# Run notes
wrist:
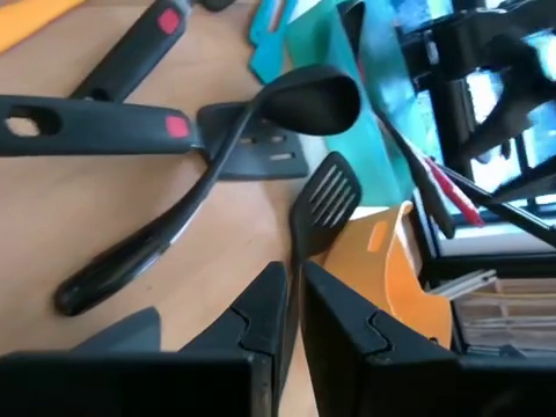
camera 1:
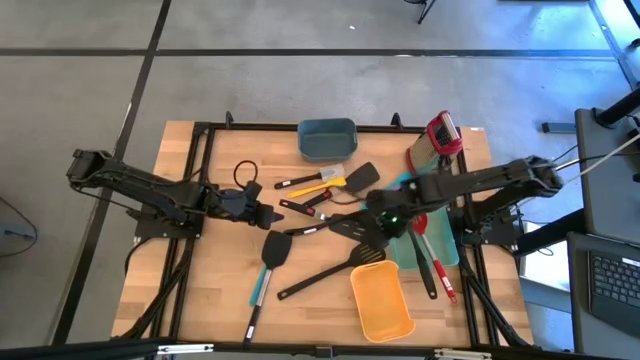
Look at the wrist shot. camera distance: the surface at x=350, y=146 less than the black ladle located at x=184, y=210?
no

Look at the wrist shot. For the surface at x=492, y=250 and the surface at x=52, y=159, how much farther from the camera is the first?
about 45.0 cm

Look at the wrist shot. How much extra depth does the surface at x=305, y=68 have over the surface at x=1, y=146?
about 21.0 cm

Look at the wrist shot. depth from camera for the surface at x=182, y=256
about 26.4 cm

